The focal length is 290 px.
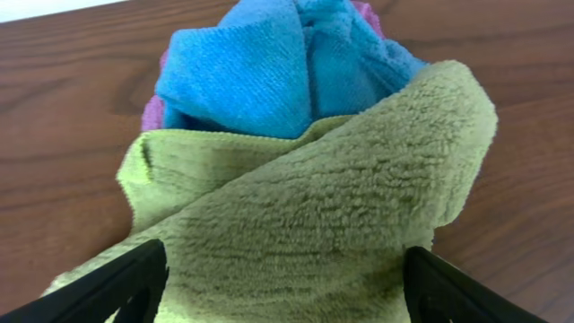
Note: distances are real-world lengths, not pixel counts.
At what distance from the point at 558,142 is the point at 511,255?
8.5 centimetres

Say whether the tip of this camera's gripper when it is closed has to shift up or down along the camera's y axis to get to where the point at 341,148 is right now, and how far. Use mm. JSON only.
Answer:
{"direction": "up", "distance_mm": 39}

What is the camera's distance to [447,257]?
170 millimetres

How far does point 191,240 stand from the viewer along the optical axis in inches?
3.93

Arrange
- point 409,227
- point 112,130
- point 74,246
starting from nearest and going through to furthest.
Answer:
point 409,227 → point 74,246 → point 112,130

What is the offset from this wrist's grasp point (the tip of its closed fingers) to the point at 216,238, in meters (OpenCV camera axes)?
(-0.023, -0.009, 0.003)

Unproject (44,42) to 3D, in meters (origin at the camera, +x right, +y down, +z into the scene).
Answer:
(-0.187, -0.092, 0.225)

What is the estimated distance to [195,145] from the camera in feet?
0.44

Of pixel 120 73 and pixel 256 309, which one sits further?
pixel 120 73

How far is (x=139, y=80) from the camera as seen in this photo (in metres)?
0.21

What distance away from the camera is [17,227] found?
182 millimetres

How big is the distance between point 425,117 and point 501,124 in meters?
0.15

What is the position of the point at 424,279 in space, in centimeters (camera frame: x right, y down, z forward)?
(3.4, 2.9, 6.9)

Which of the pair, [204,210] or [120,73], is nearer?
[204,210]

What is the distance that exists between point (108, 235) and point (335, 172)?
6.22 inches

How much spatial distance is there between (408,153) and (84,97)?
0.22 meters

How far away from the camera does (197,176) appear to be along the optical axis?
0.14 m

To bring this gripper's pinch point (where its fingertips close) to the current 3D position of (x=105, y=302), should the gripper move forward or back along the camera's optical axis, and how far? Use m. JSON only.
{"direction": "back", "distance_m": 0.036}

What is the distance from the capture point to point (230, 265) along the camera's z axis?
9.4cm

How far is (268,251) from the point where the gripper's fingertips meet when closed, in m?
0.008

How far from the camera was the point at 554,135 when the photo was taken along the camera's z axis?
191mm

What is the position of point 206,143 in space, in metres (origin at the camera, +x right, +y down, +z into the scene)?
(-0.035, -0.008, 0.132)

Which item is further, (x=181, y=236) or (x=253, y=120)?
(x=253, y=120)

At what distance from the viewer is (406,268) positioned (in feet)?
0.25

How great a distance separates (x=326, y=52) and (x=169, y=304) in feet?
0.45

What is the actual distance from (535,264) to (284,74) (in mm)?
181

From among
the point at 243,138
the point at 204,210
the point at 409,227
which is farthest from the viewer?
the point at 243,138
